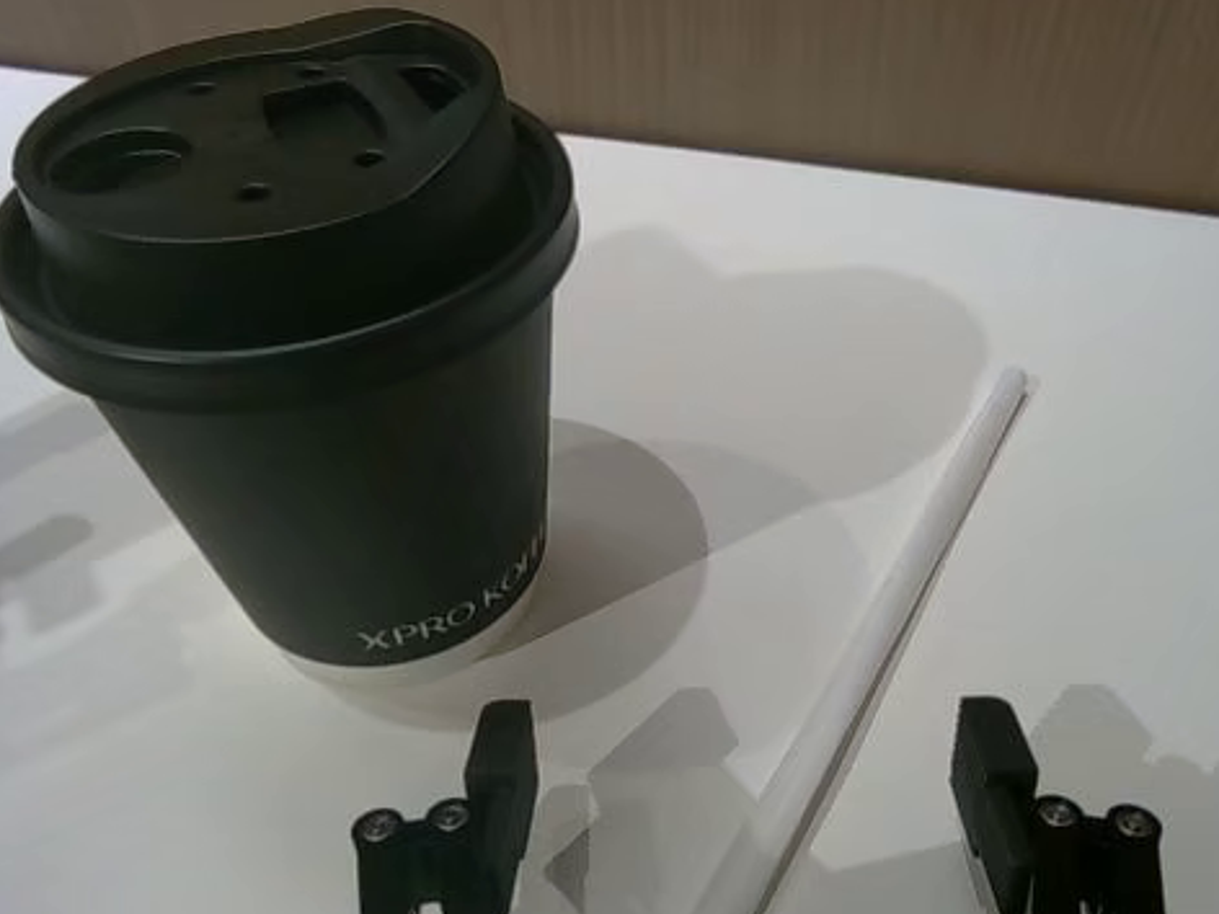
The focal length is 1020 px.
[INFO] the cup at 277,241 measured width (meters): 0.110
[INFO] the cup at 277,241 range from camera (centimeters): 13.2
